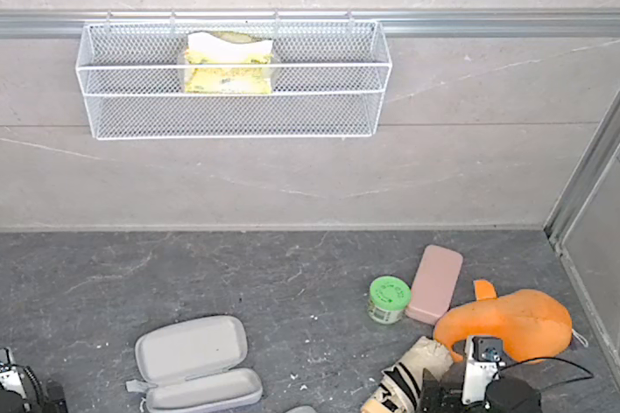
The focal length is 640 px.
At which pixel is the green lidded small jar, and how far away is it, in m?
(389, 296), 1.072 m
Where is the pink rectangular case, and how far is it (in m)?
(438, 276), 1.128 m
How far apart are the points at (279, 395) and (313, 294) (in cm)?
21.8
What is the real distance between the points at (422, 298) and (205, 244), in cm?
40.7
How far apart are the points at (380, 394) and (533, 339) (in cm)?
26.3
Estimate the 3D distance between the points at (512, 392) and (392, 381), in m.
0.238
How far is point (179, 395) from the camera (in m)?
0.994
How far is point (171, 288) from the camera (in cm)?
114.9
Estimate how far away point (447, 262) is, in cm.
115.2
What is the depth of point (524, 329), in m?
1.007
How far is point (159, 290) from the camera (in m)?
1.147
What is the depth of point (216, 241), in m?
1.225
